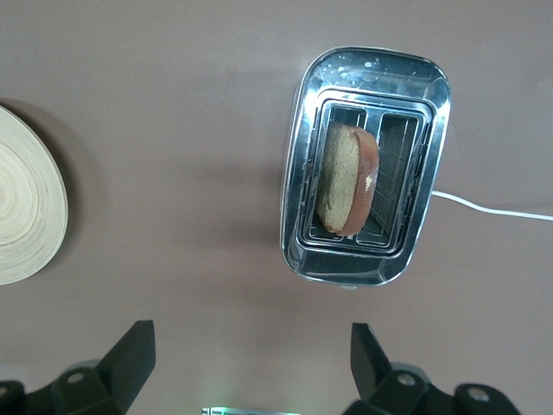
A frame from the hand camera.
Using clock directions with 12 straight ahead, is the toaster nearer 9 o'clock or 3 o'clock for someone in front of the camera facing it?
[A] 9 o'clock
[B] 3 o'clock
A

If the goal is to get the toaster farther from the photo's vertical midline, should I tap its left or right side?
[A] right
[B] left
B

